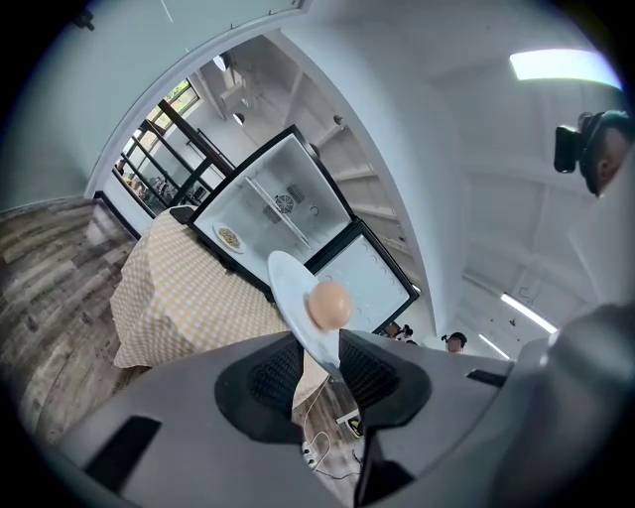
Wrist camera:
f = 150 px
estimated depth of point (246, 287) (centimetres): 51
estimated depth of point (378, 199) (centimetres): 393
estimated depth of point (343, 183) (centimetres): 465
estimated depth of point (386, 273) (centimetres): 56
